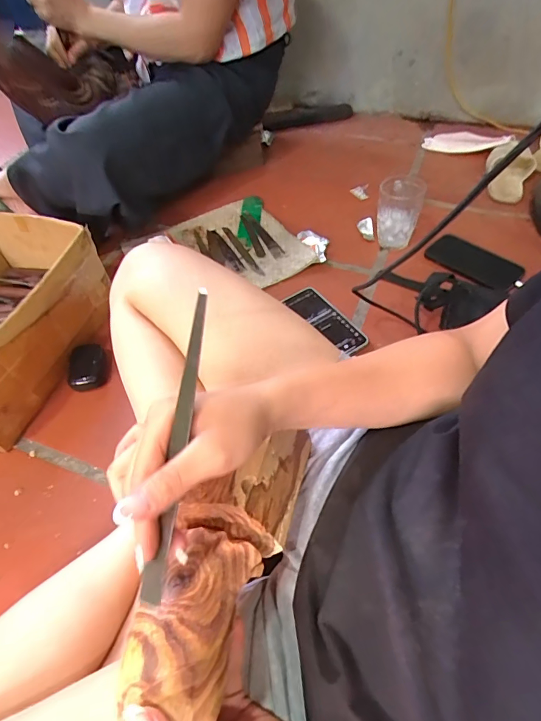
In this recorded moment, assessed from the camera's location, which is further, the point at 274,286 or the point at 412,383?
the point at 274,286

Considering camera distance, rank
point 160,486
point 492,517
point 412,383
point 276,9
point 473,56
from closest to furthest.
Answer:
point 492,517
point 160,486
point 412,383
point 276,9
point 473,56

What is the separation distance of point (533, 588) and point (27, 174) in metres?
0.894

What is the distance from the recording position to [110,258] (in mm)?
840

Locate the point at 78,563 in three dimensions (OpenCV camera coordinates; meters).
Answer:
(-0.192, 0.203, 0.406)

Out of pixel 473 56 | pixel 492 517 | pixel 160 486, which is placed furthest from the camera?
pixel 473 56

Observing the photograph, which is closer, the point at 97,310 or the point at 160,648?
the point at 160,648

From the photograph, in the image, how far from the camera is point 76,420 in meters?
0.630

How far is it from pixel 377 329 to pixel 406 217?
23.6 centimetres

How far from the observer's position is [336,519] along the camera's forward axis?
1.011 feet

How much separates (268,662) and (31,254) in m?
0.731

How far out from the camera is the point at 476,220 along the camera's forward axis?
34.25 inches

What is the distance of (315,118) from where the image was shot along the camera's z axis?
1.247 m

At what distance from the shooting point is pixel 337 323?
2.215ft

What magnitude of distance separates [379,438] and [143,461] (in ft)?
0.674

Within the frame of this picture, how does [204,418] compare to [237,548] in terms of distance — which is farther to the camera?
[237,548]

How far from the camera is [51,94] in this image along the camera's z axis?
0.768 m

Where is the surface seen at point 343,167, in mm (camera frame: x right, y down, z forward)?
(190, -506, 1061)

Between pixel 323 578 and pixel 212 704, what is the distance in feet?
0.326

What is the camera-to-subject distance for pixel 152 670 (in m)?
0.231

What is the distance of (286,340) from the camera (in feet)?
1.454

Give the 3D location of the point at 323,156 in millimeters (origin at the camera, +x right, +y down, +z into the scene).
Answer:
(147, -564, 1119)

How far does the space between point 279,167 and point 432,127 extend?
0.479 m
